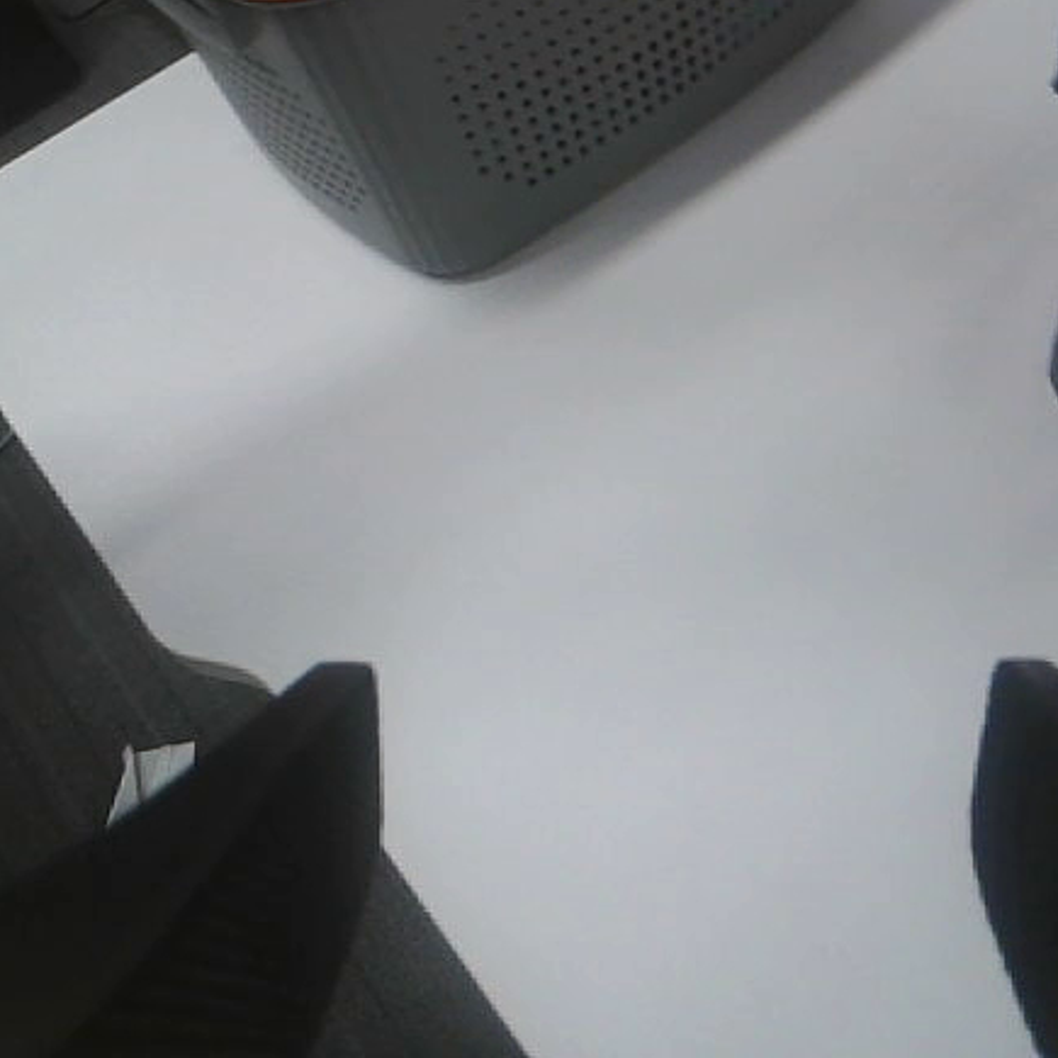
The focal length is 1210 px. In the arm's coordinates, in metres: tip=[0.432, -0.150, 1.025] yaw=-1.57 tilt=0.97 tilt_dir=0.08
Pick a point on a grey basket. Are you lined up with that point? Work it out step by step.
Grey basket: pixel (458, 98)
Spot straight below the gripper: below the picture
Offset right in the picture ≈ -0.098 m
Offset up in the picture ≈ 0.325 m
Picture right, in the arm's axes = (cos(yaw), sin(yaw)) = (cos(-1.57), sin(-1.57)) = (0.001, -1.000)
Picture up, in the arm's axes = (-sin(yaw), cos(yaw)) = (1.000, 0.001)
Move = offset right × picture right + offset up × picture up = -0.098 × (0.001, -1.000) + 0.325 × (1.000, 0.001) = (0.325, 0.098) m
Goal = tip + move = (0.432, -0.150) + (0.325, 0.098) = (0.757, -0.052) m
Distance to move = √(0.325² + 0.098²) = 0.339 m
Lined up (within 0.02 m)? 0.339 ≥ 0.02, so no
